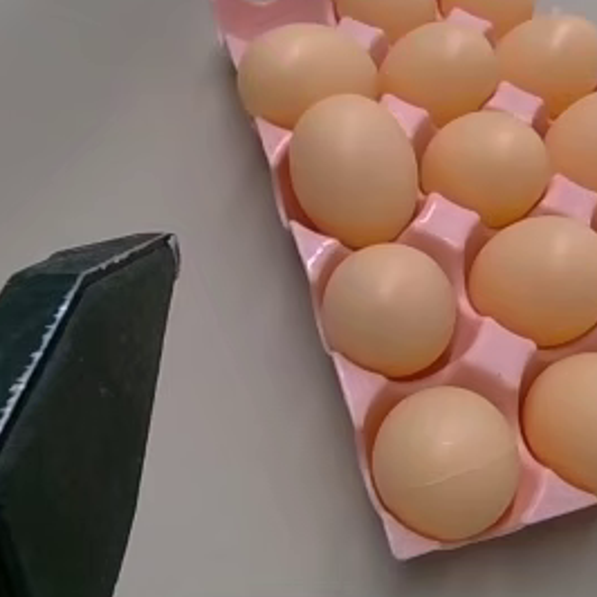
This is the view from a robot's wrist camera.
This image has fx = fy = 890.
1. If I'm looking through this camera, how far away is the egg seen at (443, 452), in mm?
The depth is 222 millimetres.
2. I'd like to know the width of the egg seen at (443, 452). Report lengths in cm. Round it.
Probably around 4 centimetres.
